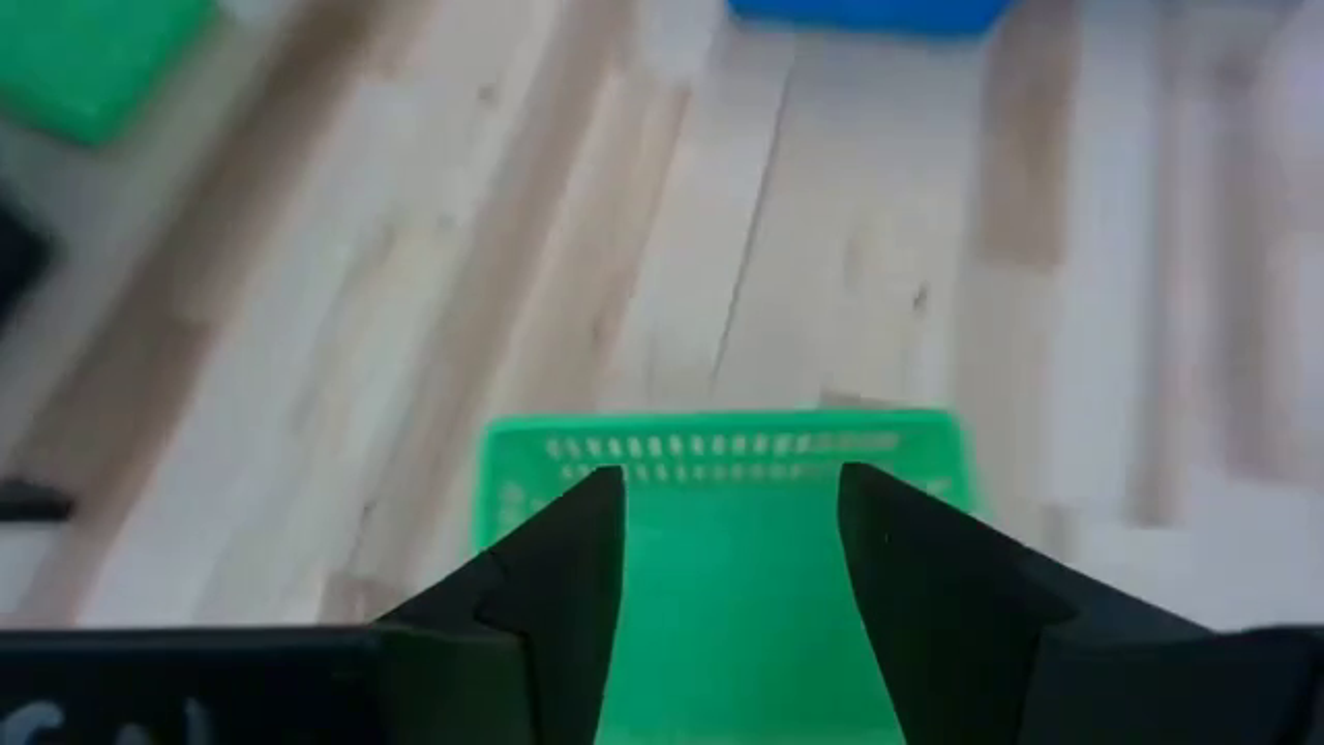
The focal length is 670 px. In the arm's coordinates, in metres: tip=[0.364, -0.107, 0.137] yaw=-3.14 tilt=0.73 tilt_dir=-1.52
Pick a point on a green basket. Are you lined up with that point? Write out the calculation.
Green basket: pixel (723, 559)
Spot straight below the gripper: (716, 576)
Offset right in the image: about 0.003 m
Offset up in the image: about 0.006 m
Image right, in the arm's axes = (cos(yaw), sin(yaw)) = (cos(-3.14), sin(-3.14)) = (-1.000, -0.002)
Image up, in the arm's axes = (-sin(yaw), cos(yaw)) = (0.002, -1.000)
Move = offset right * image right + offset up * image up = 0.003 * (-1.000, -0.002) + 0.006 * (0.002, -1.000) = (-0.003, -0.006) m
Target = tip + move = (0.364, -0.107) + (-0.003, -0.006) = (0.361, -0.113) m
Length of the move = sqrt((-0.003)^2 + (-0.006)^2) = 0.007 m
Lined up (within 0.02 m)? 0.007 < 0.02, so yes
